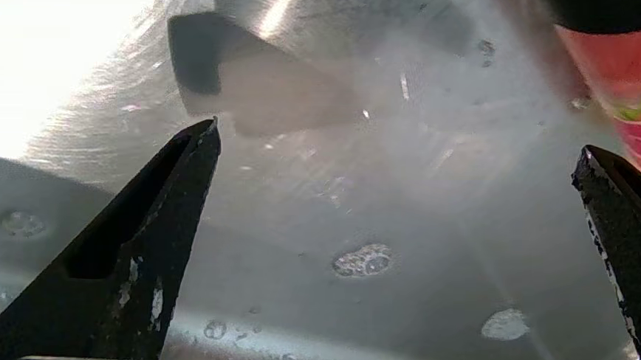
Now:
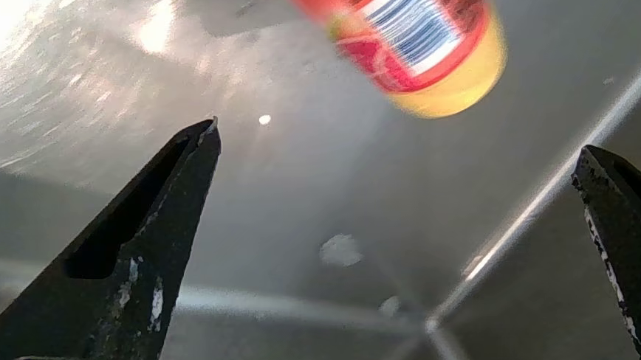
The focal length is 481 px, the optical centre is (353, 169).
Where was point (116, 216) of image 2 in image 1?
on the gripper
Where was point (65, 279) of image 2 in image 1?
on the gripper
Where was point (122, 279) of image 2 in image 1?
on the gripper
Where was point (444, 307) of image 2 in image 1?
out of view
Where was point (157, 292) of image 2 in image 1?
on the gripper
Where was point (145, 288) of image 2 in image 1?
on the gripper
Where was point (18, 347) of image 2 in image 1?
on the gripper
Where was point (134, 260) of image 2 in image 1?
on the gripper
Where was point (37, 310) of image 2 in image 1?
on the gripper
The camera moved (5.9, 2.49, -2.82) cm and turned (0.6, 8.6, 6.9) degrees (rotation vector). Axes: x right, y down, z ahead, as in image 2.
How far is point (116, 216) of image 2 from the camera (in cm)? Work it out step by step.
In image 1: it moves with the camera, so can't triangulate
Estimated depth ≈ 8.5 cm
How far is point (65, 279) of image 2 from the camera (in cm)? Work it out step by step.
In image 1: it moves with the camera, so can't triangulate
Estimated depth ≈ 7.2 cm
